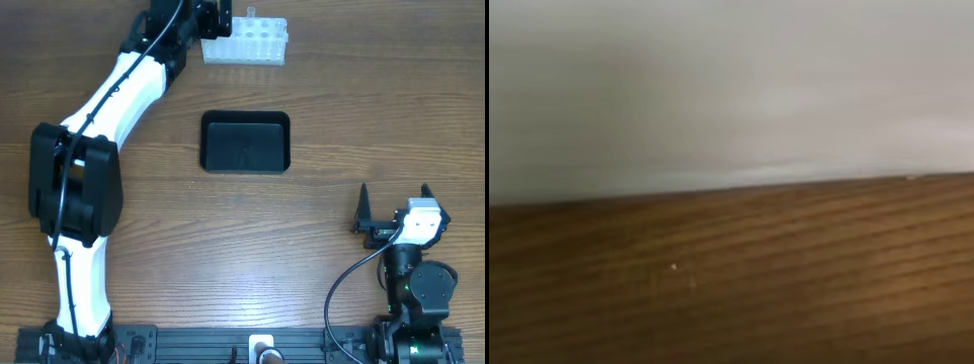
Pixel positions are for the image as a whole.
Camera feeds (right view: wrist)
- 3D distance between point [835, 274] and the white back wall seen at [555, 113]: 13.2 cm
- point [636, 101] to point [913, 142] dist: 12.4 cm
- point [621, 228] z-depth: 30.5 cm
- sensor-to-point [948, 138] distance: 29.7 cm
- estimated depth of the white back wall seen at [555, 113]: 27.3 cm
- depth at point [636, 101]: 26.8 cm
